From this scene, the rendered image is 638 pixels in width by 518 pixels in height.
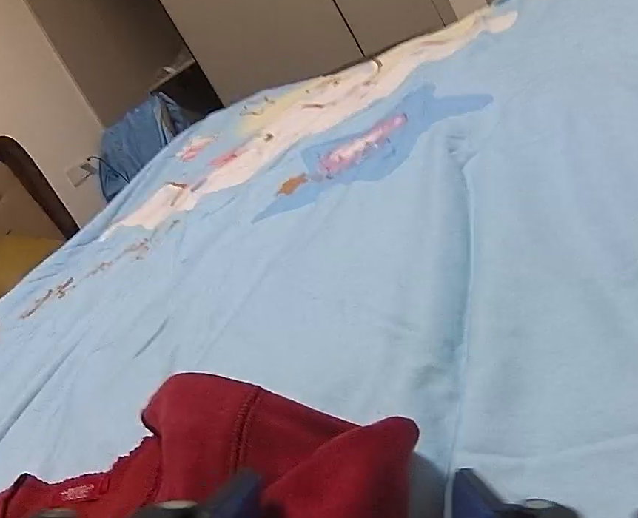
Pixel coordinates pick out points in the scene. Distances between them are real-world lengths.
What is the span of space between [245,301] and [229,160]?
0.74 meters

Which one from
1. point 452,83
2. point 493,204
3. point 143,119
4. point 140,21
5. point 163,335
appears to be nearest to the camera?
point 493,204

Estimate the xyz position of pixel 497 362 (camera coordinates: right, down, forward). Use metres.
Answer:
(0.072, 0.041, 0.210)

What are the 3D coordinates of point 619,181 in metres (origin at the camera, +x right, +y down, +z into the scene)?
(0.160, -0.048, 0.265)

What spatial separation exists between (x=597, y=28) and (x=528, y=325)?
463 millimetres

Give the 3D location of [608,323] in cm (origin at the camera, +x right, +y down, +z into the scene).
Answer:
(11.3, 2.2, 19.3)

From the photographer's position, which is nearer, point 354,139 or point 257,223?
point 257,223

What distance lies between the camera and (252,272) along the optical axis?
45.8 centimetres

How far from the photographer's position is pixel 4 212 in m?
1.91

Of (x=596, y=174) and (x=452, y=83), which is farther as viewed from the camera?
(x=452, y=83)

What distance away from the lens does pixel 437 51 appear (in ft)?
3.08

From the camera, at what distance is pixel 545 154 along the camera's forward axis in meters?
0.34

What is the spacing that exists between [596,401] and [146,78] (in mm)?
3309

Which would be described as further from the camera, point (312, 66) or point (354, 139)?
point (312, 66)

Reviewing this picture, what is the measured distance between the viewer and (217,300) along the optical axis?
0.45m

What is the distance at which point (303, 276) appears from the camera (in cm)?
38.5

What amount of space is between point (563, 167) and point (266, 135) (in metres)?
0.88

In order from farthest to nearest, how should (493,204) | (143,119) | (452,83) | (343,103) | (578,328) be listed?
(143,119) → (343,103) → (452,83) → (493,204) → (578,328)

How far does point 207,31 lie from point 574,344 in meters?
2.89

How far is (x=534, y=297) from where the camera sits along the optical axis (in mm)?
231

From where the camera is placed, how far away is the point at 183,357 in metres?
0.39

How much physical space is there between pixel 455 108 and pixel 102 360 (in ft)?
1.40

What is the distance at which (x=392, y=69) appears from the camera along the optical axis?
1008 mm
